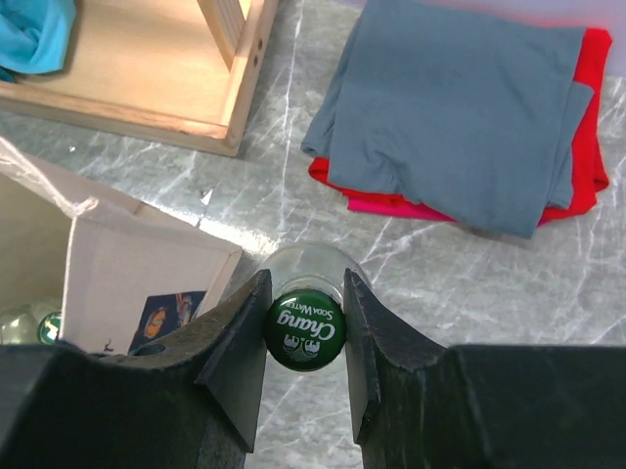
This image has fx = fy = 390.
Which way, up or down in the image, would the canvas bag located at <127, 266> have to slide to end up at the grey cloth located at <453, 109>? up
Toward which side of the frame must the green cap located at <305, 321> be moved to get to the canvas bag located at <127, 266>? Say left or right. left
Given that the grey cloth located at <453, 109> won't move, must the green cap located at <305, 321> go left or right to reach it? right
